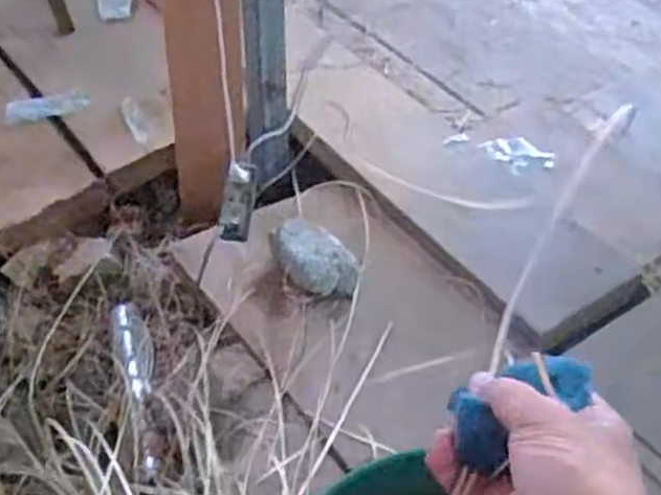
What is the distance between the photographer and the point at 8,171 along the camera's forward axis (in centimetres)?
136.8

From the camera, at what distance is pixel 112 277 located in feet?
4.270

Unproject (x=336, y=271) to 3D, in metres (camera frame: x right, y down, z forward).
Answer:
(0.008, 0.033, 1.139)

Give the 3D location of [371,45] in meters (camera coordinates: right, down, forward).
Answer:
(0.078, -0.387, 1.601)

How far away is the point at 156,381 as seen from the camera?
1.131m

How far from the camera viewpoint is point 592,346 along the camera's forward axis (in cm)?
111.9

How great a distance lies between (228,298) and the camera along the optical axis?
3.922 ft

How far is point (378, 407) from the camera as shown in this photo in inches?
39.98

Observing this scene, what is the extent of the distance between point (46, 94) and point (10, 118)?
74 mm

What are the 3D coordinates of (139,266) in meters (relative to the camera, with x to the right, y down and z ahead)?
(-0.307, 0.030, 1.333)

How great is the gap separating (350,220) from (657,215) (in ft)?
1.546

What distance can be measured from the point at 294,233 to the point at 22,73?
707mm

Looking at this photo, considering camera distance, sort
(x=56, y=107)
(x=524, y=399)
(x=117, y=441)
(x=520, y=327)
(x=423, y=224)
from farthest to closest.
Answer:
1. (x=56, y=107)
2. (x=423, y=224)
3. (x=520, y=327)
4. (x=117, y=441)
5. (x=524, y=399)

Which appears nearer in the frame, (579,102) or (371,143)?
(371,143)

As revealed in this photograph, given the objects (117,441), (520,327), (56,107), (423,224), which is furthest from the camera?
(56,107)

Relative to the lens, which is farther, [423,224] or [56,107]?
[56,107]

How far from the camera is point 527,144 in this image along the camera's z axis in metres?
1.410

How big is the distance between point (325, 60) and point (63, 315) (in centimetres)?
65.5

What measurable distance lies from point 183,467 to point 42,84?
83.3 cm

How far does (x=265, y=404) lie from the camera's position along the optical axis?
3.426ft

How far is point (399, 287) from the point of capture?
3.834 feet

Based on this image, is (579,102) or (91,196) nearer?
(91,196)

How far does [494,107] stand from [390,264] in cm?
45.2
